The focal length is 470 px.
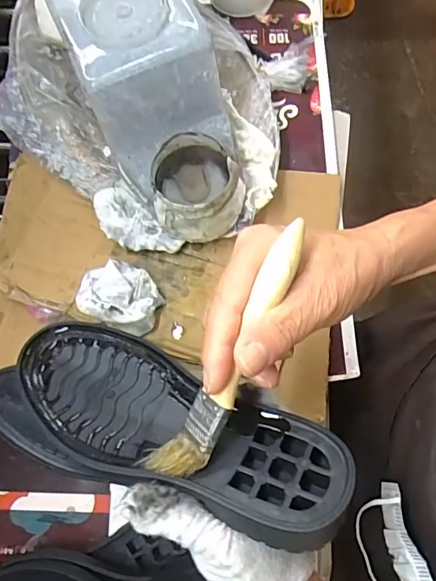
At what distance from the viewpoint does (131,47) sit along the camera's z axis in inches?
13.24

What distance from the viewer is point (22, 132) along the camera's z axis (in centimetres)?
45.1

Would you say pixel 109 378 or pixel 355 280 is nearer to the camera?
pixel 355 280

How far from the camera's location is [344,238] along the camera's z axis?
0.25m

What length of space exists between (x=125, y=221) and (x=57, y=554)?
273 millimetres

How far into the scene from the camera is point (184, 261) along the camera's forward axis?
1.395 ft

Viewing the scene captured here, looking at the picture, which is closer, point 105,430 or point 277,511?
point 277,511

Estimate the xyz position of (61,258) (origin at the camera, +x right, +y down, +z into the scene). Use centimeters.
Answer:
(-14.0, -2.8, 43.4)

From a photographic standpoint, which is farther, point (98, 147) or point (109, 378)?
point (98, 147)

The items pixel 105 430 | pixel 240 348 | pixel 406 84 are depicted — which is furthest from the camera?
pixel 406 84

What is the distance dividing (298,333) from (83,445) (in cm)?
13.8

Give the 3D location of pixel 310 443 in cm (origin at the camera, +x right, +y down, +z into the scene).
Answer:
(4.9, 8.1, 24.1)

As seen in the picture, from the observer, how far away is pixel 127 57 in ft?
1.10

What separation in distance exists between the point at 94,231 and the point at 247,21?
28.2 cm

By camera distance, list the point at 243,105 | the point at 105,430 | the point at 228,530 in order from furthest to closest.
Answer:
the point at 243,105 > the point at 105,430 > the point at 228,530

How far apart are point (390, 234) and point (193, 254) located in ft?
0.68

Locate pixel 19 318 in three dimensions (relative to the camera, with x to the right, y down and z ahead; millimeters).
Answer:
(-176, 25, 432)

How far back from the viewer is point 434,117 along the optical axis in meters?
1.32

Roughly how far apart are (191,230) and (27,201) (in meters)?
0.18

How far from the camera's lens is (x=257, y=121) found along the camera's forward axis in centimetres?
43.7

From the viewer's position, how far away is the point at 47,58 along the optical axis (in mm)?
493

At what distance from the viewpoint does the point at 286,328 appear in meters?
0.21

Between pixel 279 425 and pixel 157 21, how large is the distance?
0.29 meters
